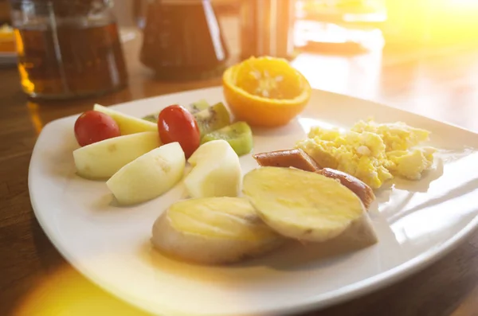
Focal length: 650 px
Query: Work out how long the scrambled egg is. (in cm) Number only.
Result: 8.4
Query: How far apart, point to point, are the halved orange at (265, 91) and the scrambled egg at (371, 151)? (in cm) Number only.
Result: 13.6
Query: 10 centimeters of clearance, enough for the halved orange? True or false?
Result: True.
